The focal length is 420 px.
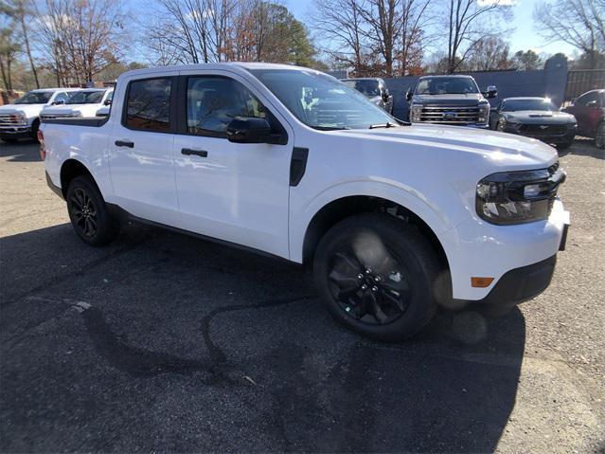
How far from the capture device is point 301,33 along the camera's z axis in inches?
1523

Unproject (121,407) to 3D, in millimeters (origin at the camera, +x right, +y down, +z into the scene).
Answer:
(-1003, 998, 2348)

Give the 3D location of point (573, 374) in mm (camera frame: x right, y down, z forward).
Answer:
(1657, 904, 2594)

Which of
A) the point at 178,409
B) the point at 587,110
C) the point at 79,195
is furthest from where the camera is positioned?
the point at 587,110

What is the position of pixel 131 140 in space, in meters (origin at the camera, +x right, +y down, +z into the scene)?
(-1.63, -0.82, 4.02)

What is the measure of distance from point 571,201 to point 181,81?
6.03 m

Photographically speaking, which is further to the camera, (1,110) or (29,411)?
(1,110)

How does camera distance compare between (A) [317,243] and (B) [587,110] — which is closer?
(A) [317,243]

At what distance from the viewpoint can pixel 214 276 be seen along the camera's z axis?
4.08 m

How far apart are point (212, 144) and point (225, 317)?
137cm

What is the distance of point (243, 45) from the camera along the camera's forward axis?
24.4 m

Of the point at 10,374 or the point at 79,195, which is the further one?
the point at 79,195

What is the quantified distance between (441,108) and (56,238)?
9177 millimetres

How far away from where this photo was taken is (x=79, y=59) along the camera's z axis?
30.6 metres

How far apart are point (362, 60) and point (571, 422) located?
3332 cm

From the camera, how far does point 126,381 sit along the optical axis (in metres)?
2.56

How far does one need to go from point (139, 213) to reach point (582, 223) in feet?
17.8

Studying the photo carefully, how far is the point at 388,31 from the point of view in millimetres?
30945

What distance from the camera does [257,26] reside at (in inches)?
983

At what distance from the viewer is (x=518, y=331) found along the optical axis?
10.1 feet

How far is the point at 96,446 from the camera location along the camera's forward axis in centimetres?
209

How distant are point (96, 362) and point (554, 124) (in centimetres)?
1268

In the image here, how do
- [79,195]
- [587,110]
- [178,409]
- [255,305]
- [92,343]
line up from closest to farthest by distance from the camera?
1. [178,409]
2. [92,343]
3. [255,305]
4. [79,195]
5. [587,110]
